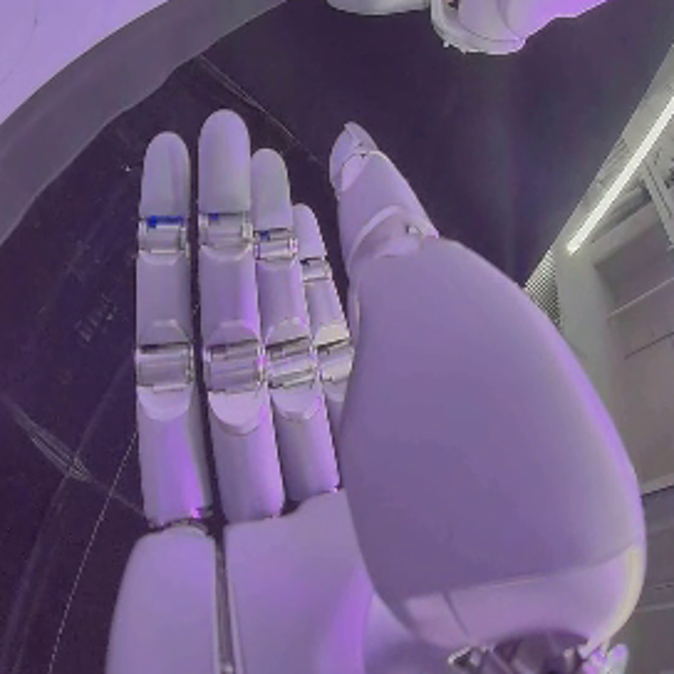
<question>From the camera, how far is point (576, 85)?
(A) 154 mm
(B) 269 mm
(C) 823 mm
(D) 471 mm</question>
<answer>(C)</answer>
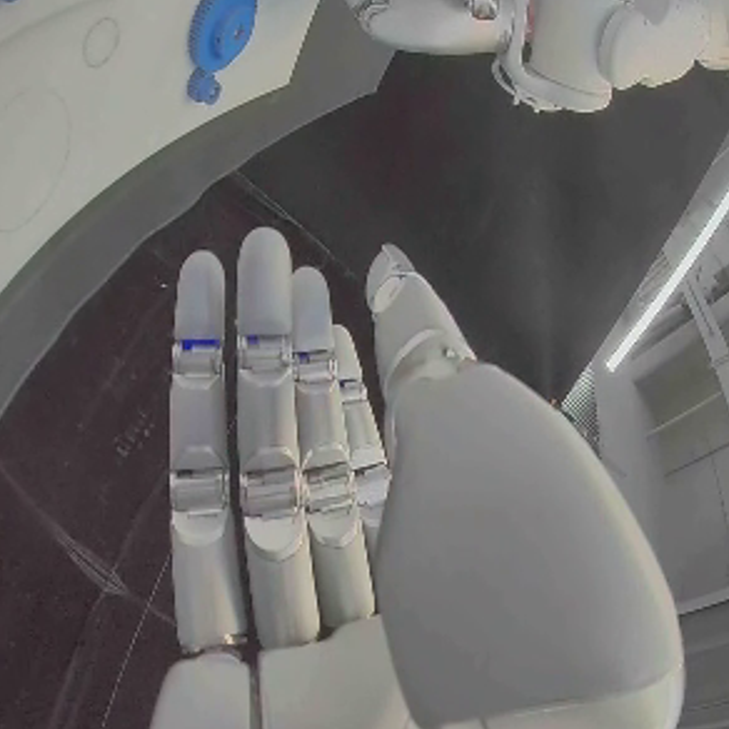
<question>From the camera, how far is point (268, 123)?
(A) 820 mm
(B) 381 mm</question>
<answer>(B)</answer>
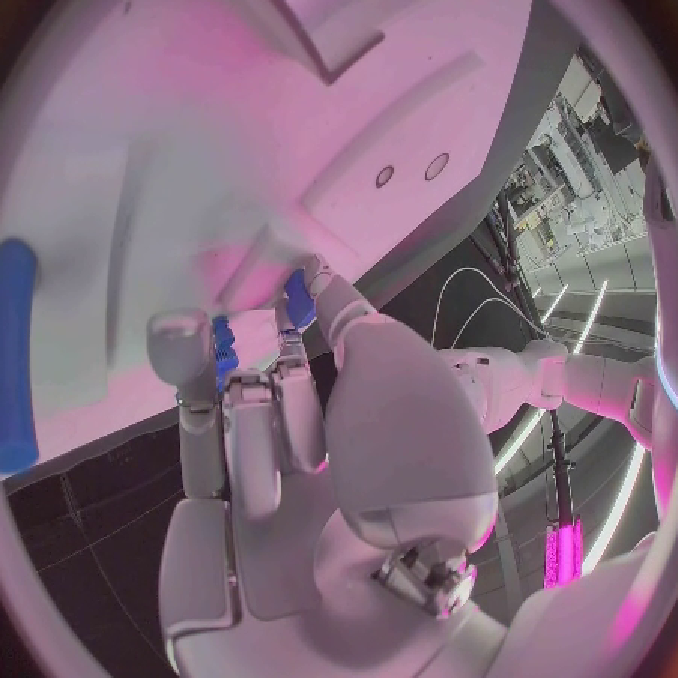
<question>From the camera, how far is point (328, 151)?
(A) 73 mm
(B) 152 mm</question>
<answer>(A)</answer>
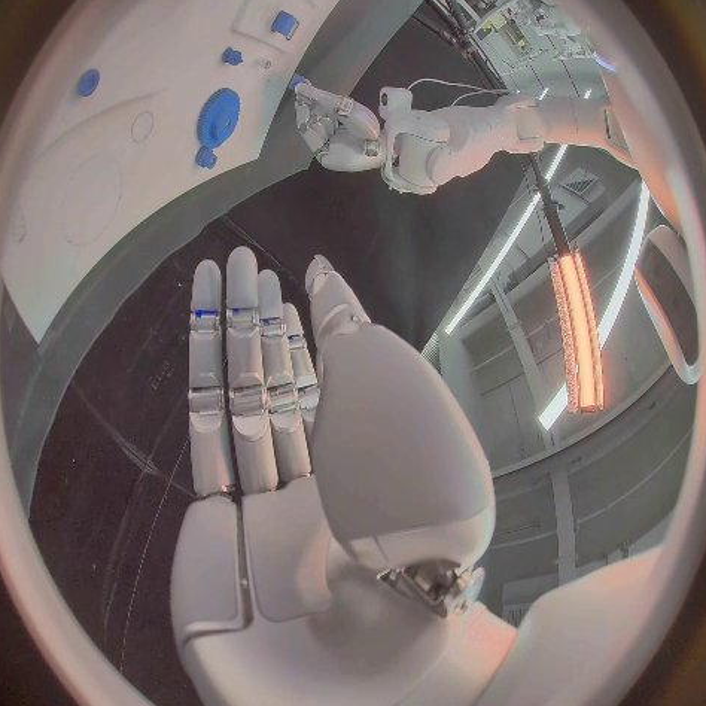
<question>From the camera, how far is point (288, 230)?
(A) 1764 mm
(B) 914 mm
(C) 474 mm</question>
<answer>(B)</answer>
